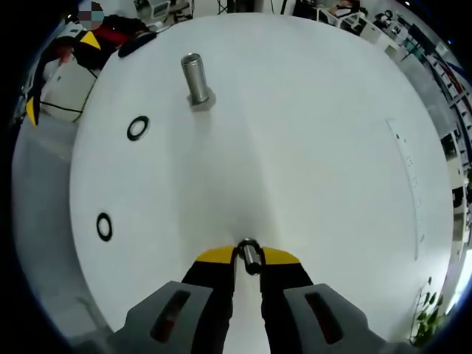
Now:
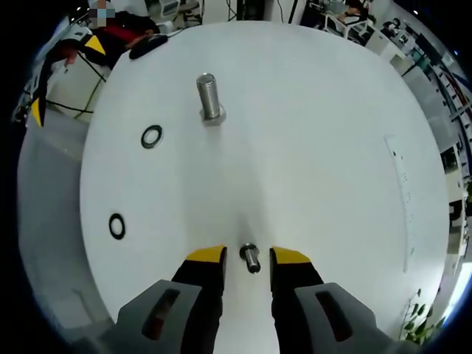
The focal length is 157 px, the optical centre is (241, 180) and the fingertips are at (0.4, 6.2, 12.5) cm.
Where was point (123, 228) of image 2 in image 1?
[110, 228]
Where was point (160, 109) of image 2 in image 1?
[148, 102]
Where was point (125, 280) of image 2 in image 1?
[117, 285]
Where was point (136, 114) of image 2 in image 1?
[124, 108]
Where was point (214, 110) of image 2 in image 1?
[203, 94]
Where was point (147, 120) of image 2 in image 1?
[134, 112]
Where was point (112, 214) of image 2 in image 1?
[99, 214]
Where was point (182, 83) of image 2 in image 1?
[170, 76]
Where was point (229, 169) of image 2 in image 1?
[221, 157]
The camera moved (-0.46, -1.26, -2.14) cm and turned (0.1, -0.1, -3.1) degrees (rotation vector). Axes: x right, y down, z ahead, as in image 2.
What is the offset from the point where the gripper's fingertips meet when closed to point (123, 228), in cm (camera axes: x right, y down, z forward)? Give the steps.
Match in image 1: (110, 228)
Lens distortion: too large to triangulate
Depth ≈ 15.1 cm
Right of the camera ≈ -15.1 cm
Down from the camera ≈ 6.1 cm
Offset = (right, down, depth) − fingertips = (-15.1, 6.1, 15.1) − (0.4, 6.2, 12.5) = (-15.5, -0.1, 2.6) cm
Between the fingers? no
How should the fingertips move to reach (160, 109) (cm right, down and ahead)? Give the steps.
Match in image 1: (148, 102)
Lens distortion: too large to triangulate
Depth ≈ 19.1 cm
Right of the camera ≈ -11.9 cm
Down from the camera ≈ -10.4 cm
Offset = (right, down, depth) − fingertips = (-11.9, -10.4, 19.1) − (0.4, 6.2, 12.5) = (-12.3, -16.6, 6.6) cm
Between the fingers? no
